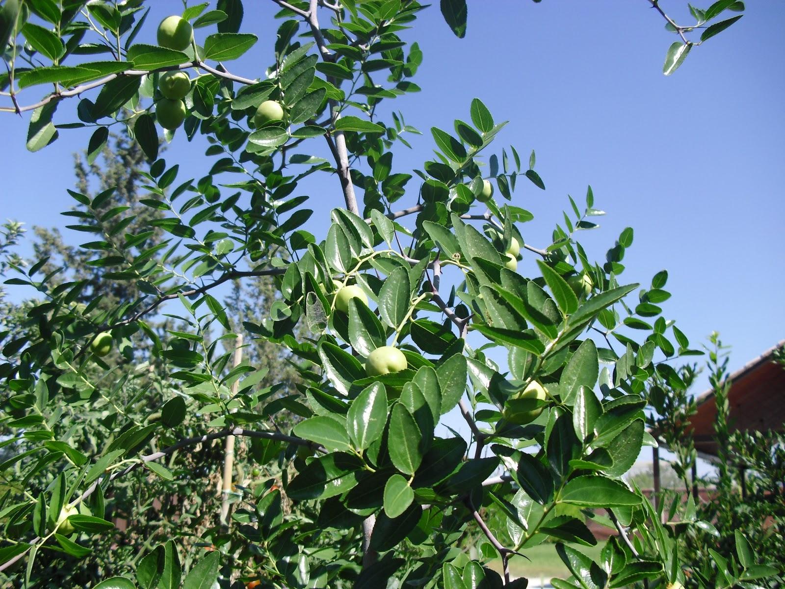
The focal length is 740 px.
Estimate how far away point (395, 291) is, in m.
0.699
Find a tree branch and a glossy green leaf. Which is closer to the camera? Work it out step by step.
Tree branch: at (195, 291), depth ≈ 91.1 cm
Glossy green leaf: at (597, 493), depth ≈ 60.4 cm
Comparison: 60.4 < 91.1
Answer: glossy green leaf
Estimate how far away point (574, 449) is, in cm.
61.9
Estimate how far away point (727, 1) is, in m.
0.808
